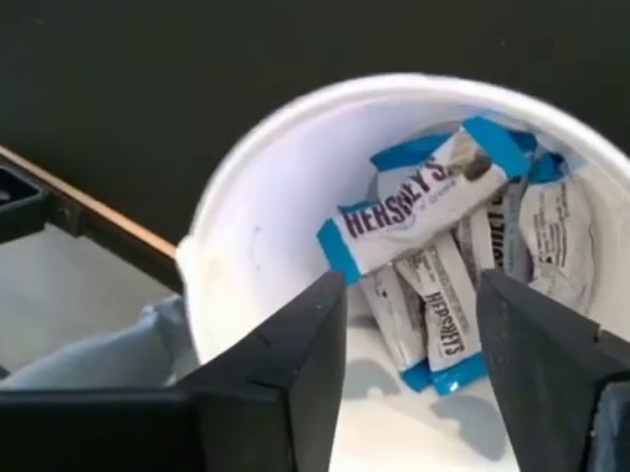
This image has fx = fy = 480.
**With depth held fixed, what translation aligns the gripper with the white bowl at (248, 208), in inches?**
2.0 in left, 0.1 in up

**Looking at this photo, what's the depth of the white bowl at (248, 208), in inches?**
6.1 in

